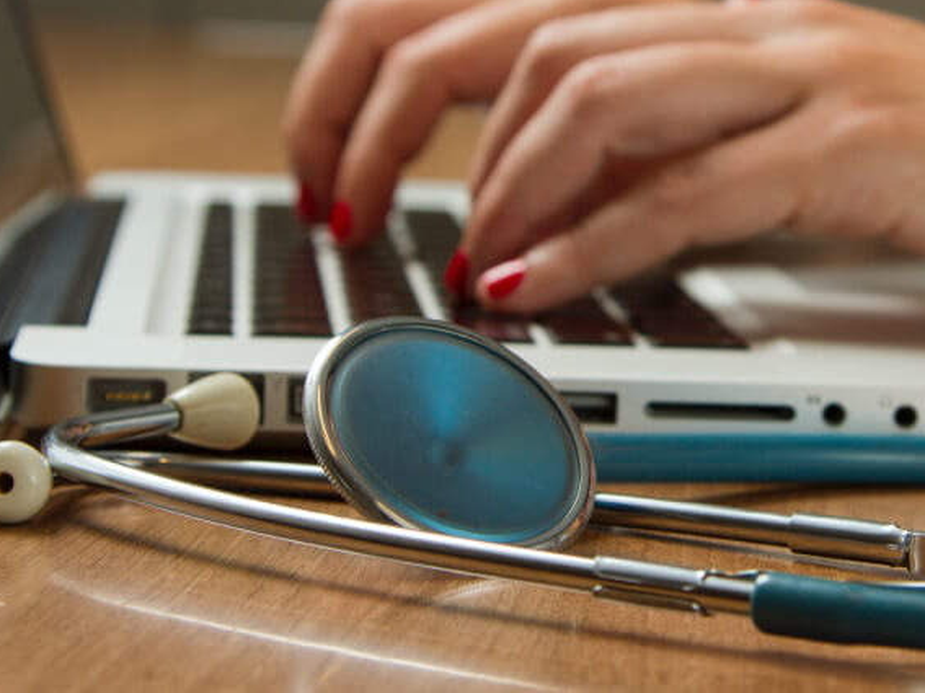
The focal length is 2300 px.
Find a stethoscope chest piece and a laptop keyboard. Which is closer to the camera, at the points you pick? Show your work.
Stethoscope chest piece: pixel (447, 436), depth ≈ 31.1 cm
Laptop keyboard: pixel (393, 287), depth ≈ 43.9 cm
Comparison: 31.1 < 43.9
Answer: stethoscope chest piece
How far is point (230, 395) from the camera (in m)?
0.338
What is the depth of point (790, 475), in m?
0.343
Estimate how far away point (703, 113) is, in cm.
42.2
